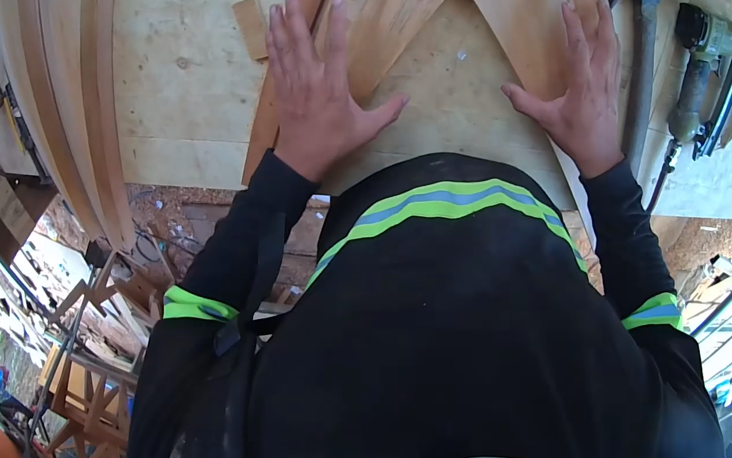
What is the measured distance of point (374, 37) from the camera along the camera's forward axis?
32.0 cm

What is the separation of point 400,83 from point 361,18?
4.09 inches

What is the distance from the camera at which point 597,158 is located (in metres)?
0.301

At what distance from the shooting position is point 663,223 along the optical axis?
5.272 ft

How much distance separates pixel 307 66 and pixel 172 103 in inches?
9.86

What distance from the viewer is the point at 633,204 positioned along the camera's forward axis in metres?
0.299

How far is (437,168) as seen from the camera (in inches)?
13.88

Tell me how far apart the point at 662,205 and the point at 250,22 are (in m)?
0.678

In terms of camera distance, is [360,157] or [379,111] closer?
[379,111]

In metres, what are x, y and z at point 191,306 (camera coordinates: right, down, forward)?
(-0.180, 0.082, 0.331)

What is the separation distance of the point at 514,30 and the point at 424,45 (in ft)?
0.340

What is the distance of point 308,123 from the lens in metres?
0.330

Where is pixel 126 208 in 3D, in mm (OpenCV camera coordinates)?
(-452, -28, 560)

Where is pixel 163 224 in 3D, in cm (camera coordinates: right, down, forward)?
(-116.4, -0.6, 181.8)

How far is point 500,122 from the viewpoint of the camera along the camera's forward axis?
411 mm

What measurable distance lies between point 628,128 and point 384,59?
33.5 cm

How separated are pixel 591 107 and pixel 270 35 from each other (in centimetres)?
32.9

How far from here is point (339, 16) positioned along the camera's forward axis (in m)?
0.276

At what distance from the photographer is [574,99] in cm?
28.4
